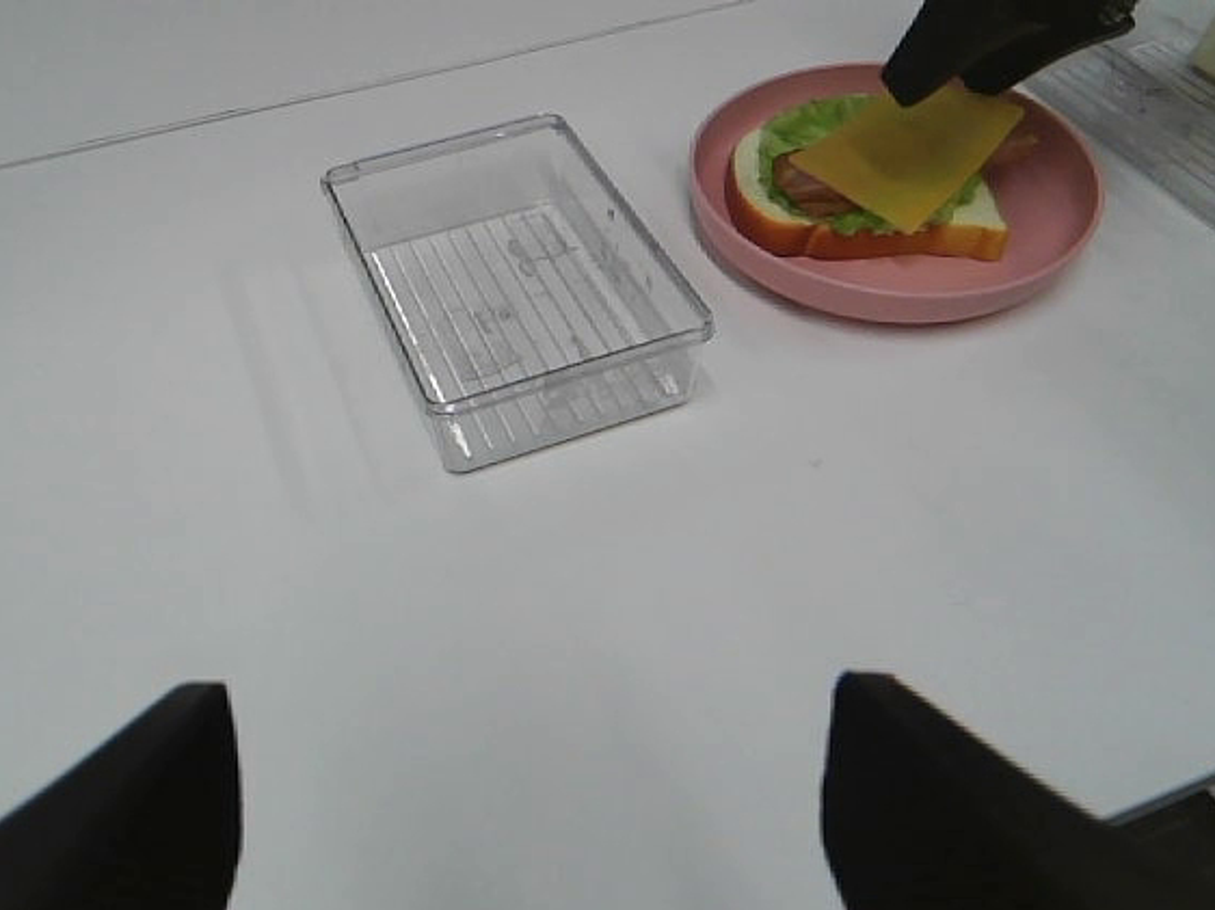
- If someone accidentally deleted half the image and the lettuce vanished, which half went, right or left? Answer in JSON.
- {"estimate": "right"}
- Sorting the image centre and the lettuce by x ascending, which comes first, the object or the centre? Answer in JSON.
- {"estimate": "the centre"}
- In which direction, right or left, would the sandwich travel across the frame if it were brought toward the middle? Answer in JSON.
- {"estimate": "left"}
